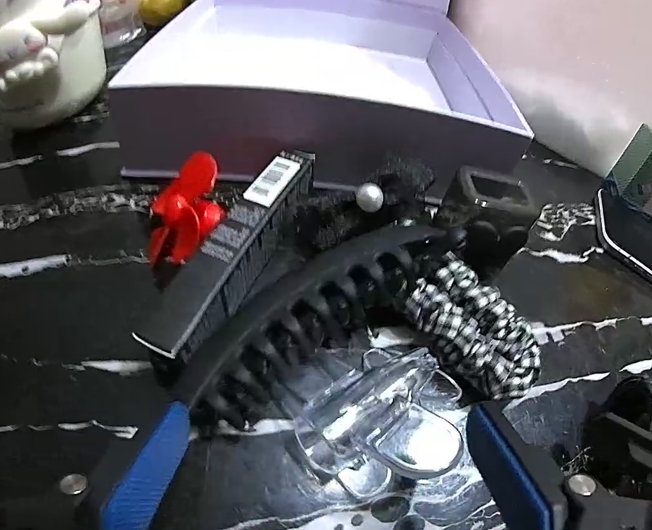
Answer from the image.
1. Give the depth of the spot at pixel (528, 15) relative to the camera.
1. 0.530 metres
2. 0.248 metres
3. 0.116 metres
2
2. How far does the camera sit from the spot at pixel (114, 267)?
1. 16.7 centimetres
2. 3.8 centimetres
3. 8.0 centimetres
1
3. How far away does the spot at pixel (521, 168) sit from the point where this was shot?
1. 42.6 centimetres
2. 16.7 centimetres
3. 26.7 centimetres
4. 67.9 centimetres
3
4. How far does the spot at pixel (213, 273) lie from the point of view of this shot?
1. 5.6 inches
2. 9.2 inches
1
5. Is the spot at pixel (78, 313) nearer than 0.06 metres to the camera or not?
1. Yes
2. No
2
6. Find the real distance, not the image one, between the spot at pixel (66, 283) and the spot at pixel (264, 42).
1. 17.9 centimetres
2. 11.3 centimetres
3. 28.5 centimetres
3
